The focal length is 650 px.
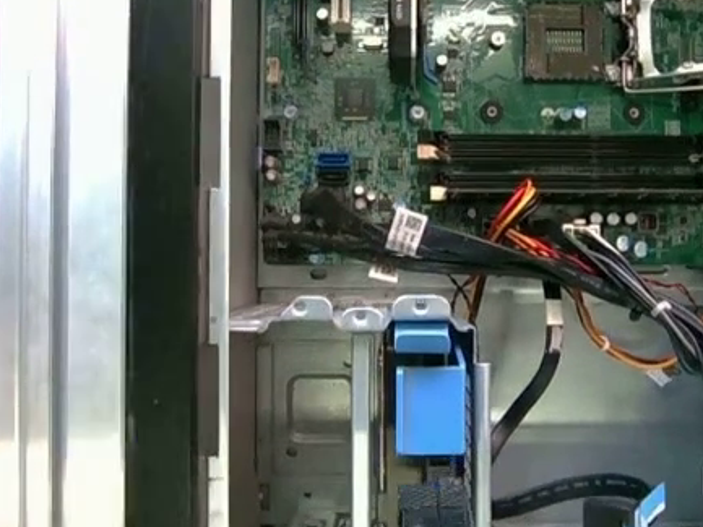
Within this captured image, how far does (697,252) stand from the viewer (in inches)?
12.77

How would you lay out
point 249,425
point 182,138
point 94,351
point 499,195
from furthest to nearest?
point 94,351 > point 249,425 > point 499,195 > point 182,138

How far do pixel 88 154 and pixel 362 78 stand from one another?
0.156 meters

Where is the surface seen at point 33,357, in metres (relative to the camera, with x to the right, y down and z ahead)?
(-0.173, 0.051, 0.362)

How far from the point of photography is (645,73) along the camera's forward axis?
0.320 meters

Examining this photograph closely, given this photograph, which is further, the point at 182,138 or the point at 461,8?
the point at 461,8

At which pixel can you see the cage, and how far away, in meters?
(304,404), 0.349 meters

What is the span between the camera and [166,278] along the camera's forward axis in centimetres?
18.0

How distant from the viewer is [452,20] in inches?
13.15

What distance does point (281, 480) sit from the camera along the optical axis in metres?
0.347

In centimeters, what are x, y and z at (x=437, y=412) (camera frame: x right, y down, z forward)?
(2.6, 4.5, 19.2)

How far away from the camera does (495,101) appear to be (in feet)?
1.088

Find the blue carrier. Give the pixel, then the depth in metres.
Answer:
(429,394), 0.192 metres

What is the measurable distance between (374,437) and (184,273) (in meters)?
0.076

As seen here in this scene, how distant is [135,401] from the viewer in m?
0.179

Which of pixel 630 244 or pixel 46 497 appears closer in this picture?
pixel 630 244

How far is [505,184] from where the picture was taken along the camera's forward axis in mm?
321

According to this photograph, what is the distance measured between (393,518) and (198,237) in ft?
0.335

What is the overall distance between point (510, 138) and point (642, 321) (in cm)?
12.3
